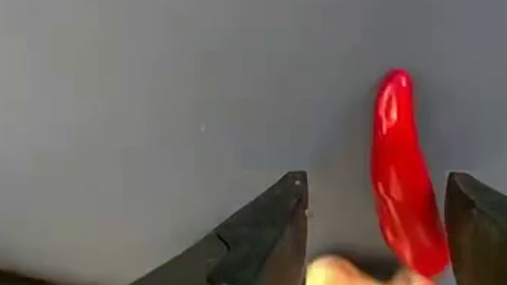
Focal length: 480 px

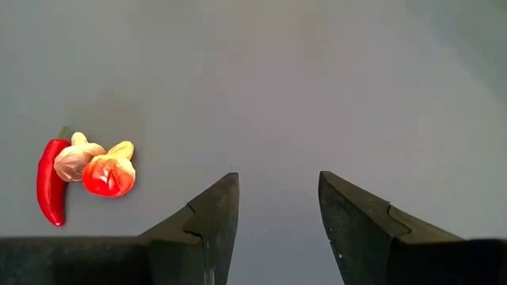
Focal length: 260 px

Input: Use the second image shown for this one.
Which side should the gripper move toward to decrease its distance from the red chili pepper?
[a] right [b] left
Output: b
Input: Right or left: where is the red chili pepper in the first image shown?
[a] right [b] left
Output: a
